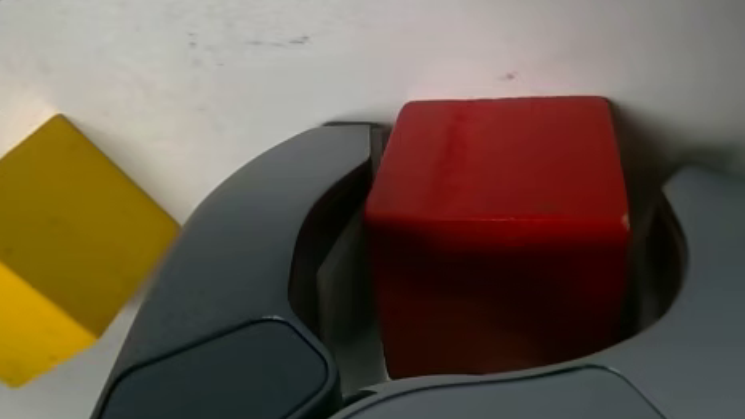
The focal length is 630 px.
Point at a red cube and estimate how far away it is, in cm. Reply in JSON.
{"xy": [497, 226], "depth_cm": 9.4}
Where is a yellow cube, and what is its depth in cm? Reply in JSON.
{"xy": [29, 263], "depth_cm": 13.1}
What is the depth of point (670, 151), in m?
0.119
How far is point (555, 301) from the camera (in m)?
0.100
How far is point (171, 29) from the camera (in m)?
0.127
